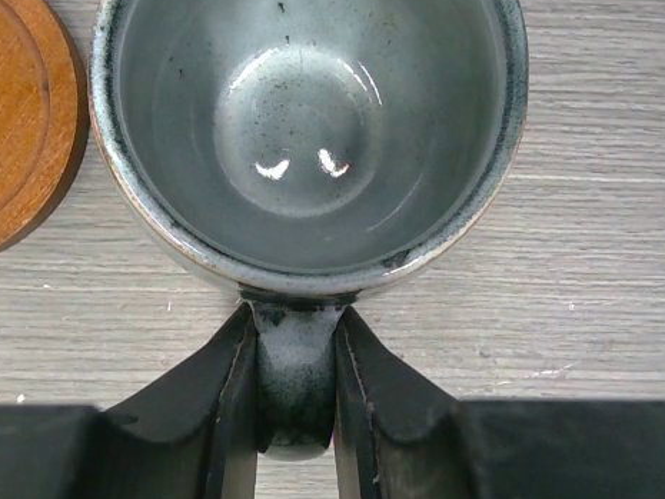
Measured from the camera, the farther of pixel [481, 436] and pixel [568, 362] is pixel [568, 362].
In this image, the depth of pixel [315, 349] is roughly 11.3 centimeters.
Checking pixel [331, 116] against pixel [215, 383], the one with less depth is pixel [215, 383].
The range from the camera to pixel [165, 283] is 19.4 centimeters.
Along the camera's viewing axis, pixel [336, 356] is 11.5 centimeters out.
